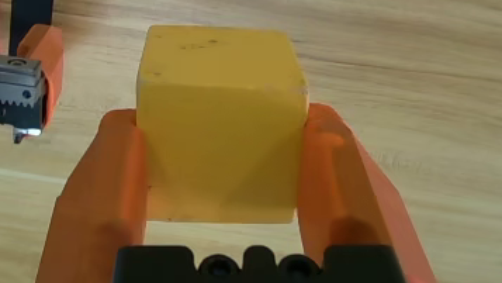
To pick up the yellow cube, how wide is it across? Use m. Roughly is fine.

0.04 m.

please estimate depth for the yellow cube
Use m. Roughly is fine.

0.13 m.

